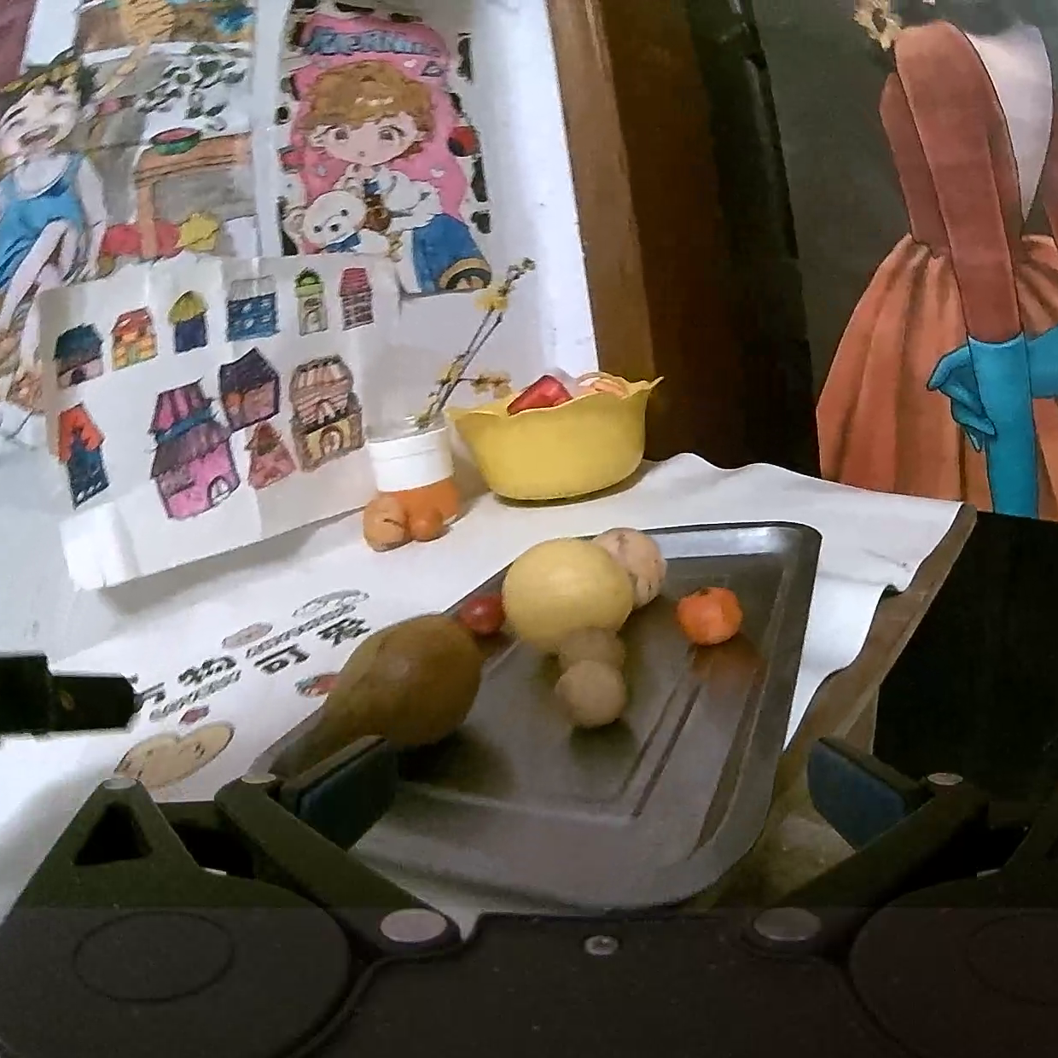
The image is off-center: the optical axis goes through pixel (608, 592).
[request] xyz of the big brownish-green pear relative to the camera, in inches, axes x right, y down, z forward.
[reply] (-2.8, 1.5, 9.0)
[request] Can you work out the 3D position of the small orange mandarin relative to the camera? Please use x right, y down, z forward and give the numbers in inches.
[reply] (1.9, 0.6, 11.0)
